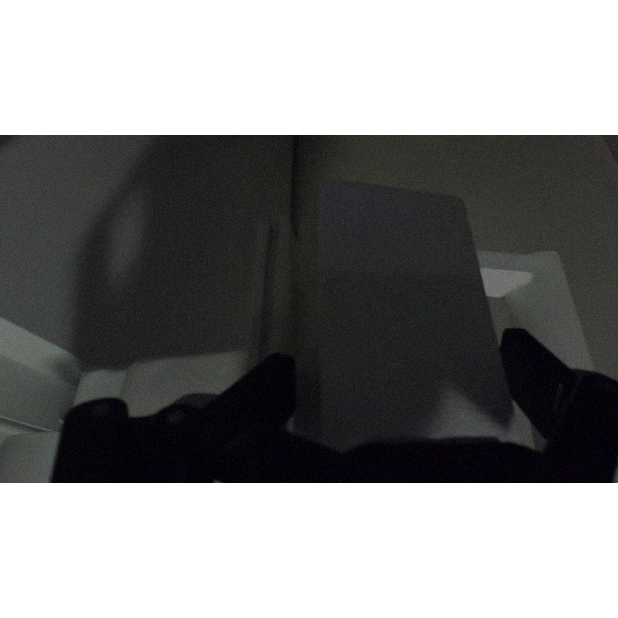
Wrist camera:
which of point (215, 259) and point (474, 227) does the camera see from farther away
Point (474, 227).
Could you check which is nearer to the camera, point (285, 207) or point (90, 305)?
Point (90, 305).
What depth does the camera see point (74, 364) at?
0.404 metres.
